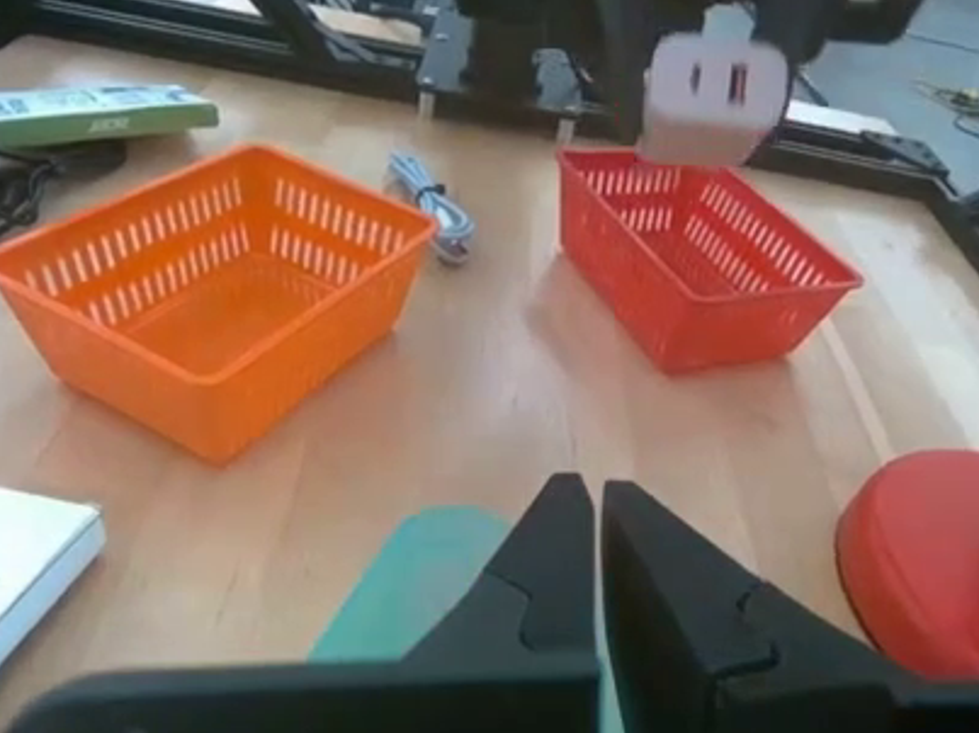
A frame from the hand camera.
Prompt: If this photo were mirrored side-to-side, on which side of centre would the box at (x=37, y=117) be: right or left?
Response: right

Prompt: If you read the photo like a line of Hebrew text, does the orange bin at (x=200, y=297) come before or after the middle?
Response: after

